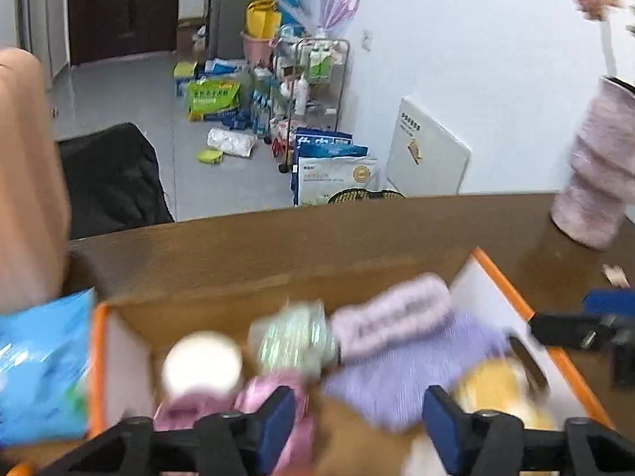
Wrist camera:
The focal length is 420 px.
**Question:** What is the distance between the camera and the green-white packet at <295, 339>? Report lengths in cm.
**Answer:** Maybe 29.6 cm.

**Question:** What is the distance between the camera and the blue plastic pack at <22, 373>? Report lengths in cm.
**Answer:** Maybe 22.1 cm.

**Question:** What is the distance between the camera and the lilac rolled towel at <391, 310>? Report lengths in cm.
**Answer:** Maybe 32.5 cm.

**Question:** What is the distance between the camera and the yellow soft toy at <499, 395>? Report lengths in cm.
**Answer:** Maybe 28.7 cm.

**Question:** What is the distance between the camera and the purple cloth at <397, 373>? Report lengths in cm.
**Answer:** Maybe 30.2 cm.

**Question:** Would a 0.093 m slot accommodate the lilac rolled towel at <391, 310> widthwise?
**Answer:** yep

